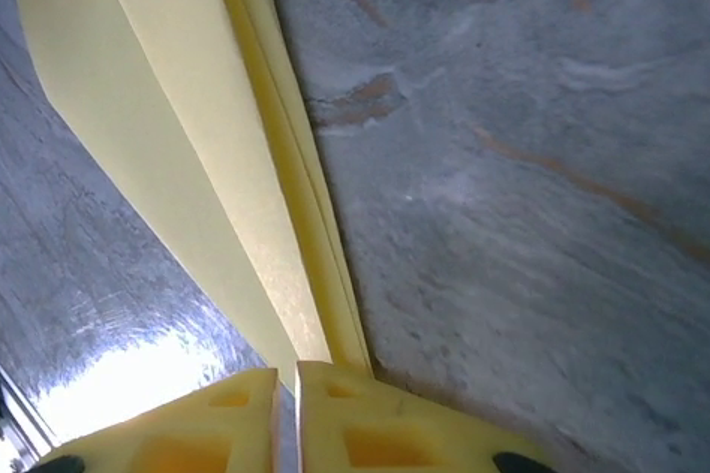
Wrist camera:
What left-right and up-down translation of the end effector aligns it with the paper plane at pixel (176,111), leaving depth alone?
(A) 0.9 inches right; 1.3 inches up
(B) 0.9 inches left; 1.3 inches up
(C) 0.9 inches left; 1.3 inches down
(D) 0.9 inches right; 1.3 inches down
(B)
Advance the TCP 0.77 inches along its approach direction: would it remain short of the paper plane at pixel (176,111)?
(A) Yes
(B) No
(A)
